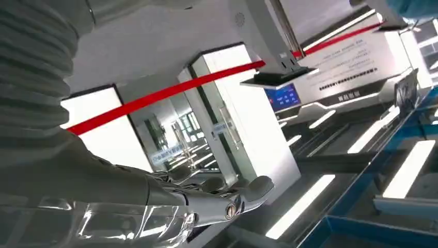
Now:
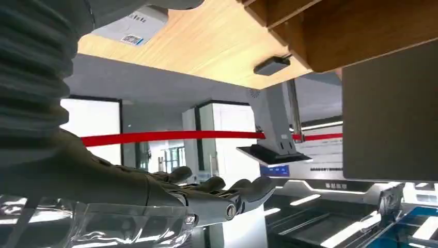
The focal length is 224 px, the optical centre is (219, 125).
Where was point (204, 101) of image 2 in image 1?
[194, 55]
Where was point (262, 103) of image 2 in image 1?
[250, 26]
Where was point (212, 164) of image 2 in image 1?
[223, 114]
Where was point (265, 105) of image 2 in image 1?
[254, 27]
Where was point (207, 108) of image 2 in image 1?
[199, 61]
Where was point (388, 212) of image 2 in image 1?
[405, 101]
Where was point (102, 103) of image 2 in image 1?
[99, 92]
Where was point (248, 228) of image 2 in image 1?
[276, 160]
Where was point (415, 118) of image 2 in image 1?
out of view
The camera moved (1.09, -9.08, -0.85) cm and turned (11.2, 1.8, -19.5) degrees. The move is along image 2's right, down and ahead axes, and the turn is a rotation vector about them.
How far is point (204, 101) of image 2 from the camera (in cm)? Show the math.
Same point in image 1: (194, 55)
Lens distortion: small
Without the rotation = (194, 55) rotated by (-11.2, -1.8, 19.5) degrees = (205, 95)
Shift in y = 95 - 101 = -6 px, too small to triangulate
Depth ≈ 363.3 cm
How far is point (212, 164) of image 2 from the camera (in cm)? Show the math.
Same point in image 1: (223, 114)
Lens distortion: small
Without the rotation = (223, 114) rotated by (-11.2, -1.8, 19.5) degrees = (212, 158)
Shift in y = 158 - 164 = -6 px, too small to triangulate
Depth ≈ 360.6 cm
